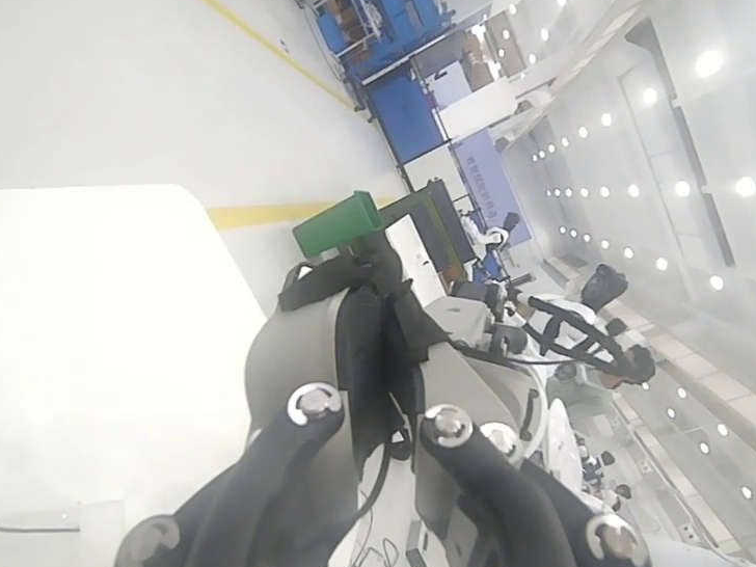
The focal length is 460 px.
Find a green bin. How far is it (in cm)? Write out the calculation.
Location: (356, 215)
Edge pixels: (297, 241), (376, 207)
Size in the image = sqrt((376 - 297)^2 + (241 - 207)^2) = 86 px
Actual size: about 50.7 cm
Distance from the camera = focal length * actual size / size in the image = 460 * 50.7 / 86 = 271.2 cm
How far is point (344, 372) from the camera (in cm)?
10.7
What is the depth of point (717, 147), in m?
5.252
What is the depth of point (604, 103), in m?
6.695
